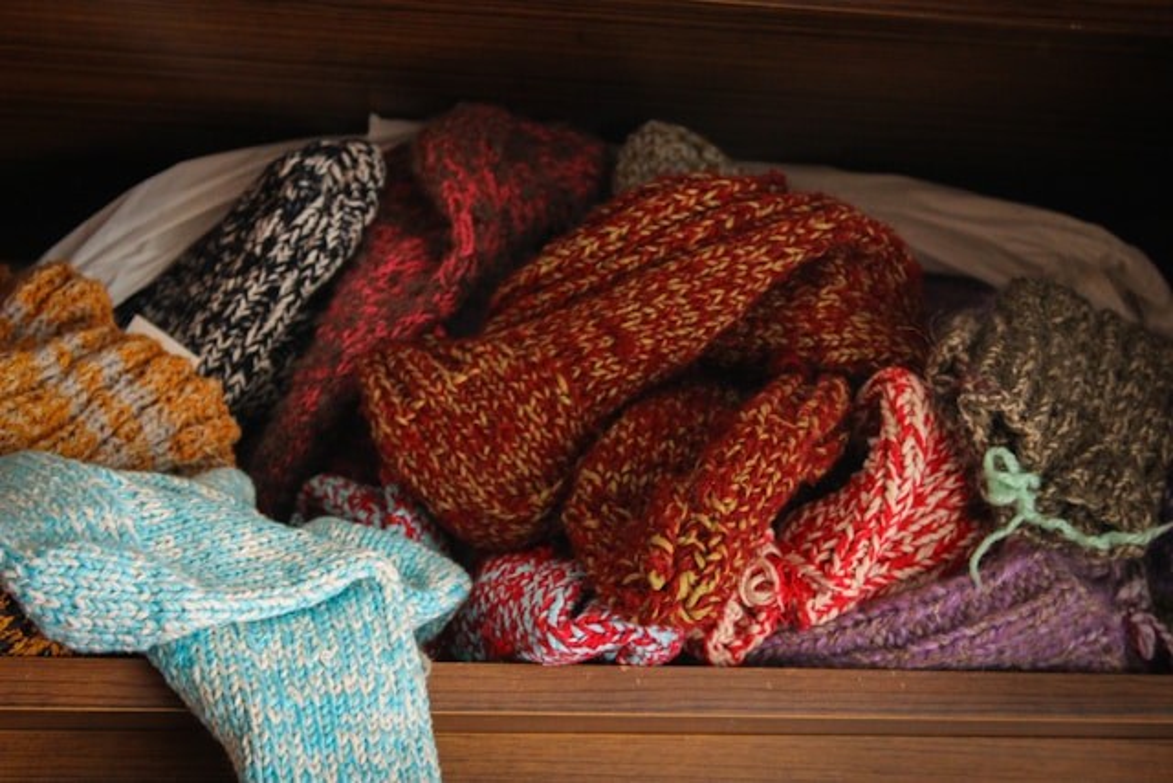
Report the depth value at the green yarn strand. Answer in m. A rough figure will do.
0.73 meters
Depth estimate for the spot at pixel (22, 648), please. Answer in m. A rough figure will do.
0.71 meters
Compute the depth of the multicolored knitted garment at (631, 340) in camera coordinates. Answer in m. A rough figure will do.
0.77 meters
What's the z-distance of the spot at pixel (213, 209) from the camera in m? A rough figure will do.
0.88 meters
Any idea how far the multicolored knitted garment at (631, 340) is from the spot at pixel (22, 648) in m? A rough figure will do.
0.27 meters
